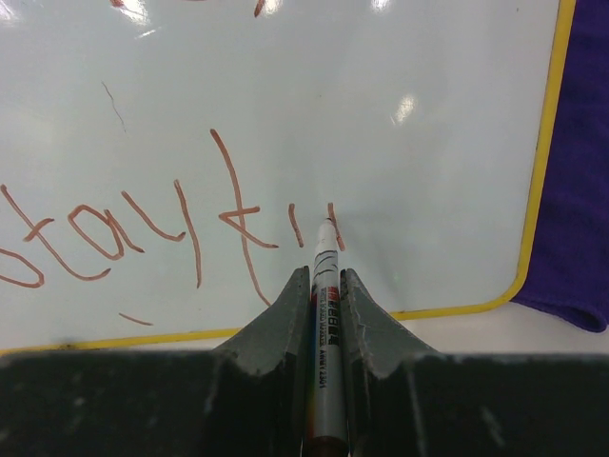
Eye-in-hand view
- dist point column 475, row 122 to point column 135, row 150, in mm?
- Around 167 millimetres.
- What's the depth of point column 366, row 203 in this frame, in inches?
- 8.6 inches from the camera.
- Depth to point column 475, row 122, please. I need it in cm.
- About 19.5 centimetres.
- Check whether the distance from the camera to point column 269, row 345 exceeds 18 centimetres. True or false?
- False.
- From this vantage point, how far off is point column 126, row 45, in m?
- Roughly 0.183 metres from the viewpoint.
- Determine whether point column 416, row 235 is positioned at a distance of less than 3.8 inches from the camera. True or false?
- False.
